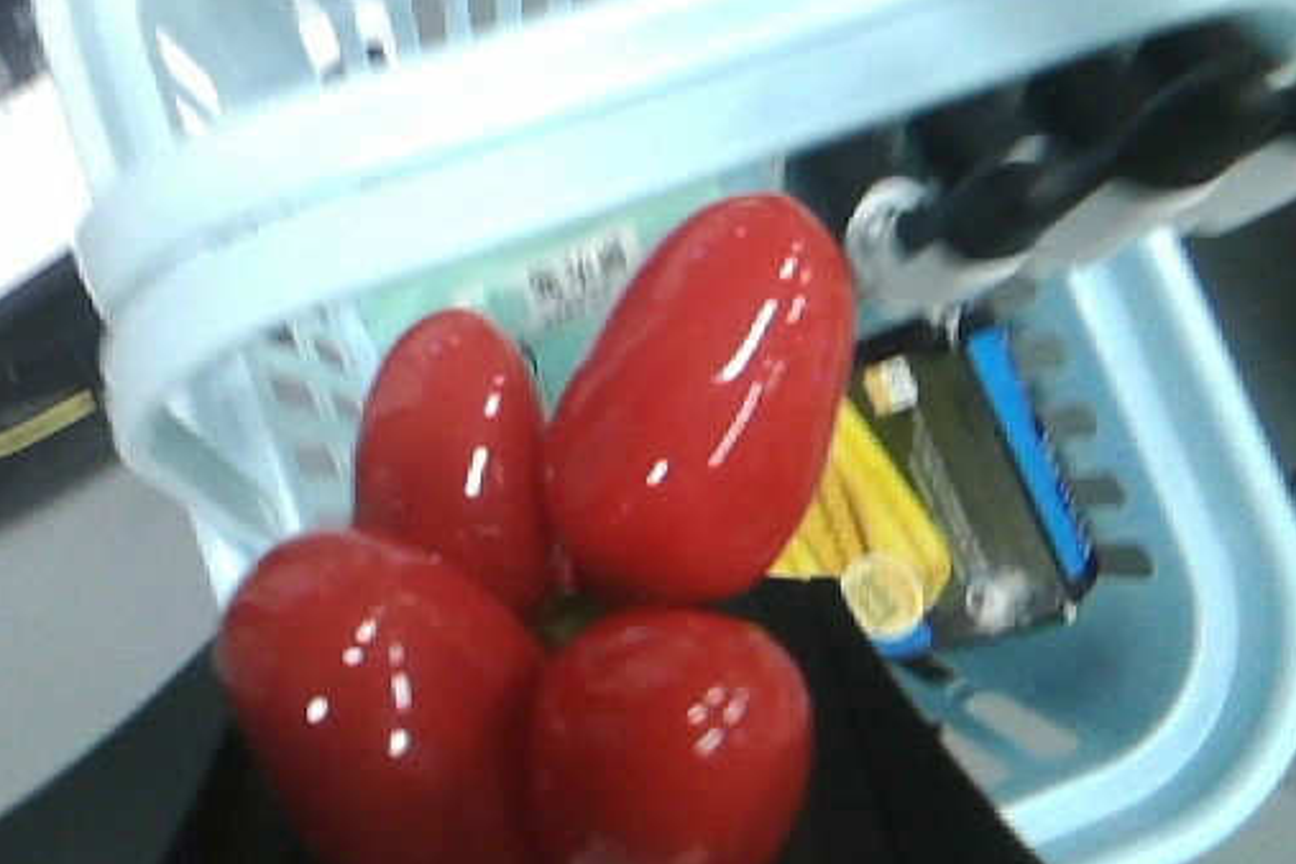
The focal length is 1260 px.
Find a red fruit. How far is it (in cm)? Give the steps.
Position in the image: (377, 676)
Endpoints: (285, 806), (539, 674)
Span in pixels = sqrt((539 - 285)^2 + (806 - 674)^2) = 286 px
Actual span: about 1.8 cm
Depth = focal length * actual span / span in pixels = 1260 * 1.8 / 286 = 7.9 cm
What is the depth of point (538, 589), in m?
0.10
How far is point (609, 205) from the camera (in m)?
0.17
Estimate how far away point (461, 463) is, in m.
0.10
